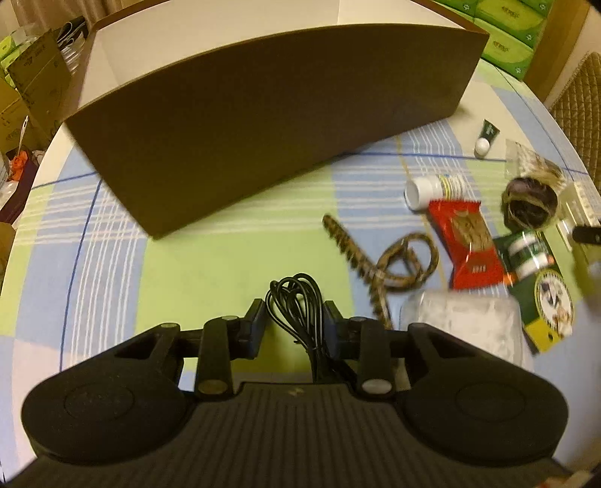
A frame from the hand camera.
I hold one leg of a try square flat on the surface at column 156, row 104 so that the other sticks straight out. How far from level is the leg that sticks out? roughly 0°
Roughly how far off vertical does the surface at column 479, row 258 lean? roughly 56°
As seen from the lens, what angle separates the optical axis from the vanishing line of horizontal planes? roughly 64°
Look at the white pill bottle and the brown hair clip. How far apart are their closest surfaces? roughly 32 mm
